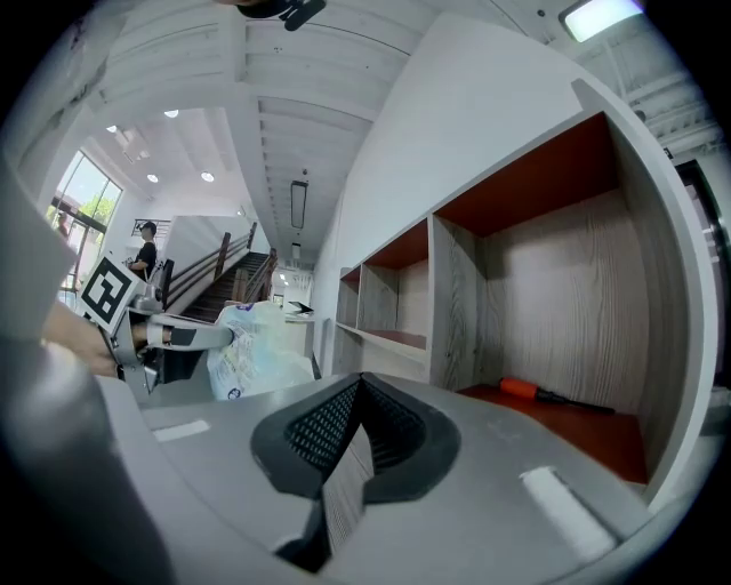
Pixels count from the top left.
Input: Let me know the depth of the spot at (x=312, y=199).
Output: 250.1 cm
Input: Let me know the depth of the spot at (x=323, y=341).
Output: 185.5 cm
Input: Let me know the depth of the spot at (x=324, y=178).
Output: 207.4 cm
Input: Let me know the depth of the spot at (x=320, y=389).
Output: 7.8 cm
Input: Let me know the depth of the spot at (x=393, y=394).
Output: 7.6 cm
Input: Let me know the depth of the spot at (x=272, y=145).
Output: 149.0 cm
